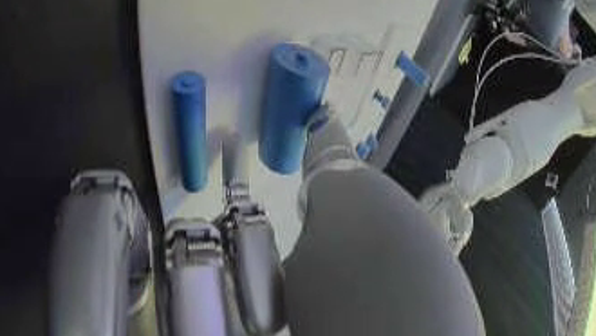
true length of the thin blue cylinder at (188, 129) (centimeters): 4.7
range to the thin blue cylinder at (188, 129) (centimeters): 9.4
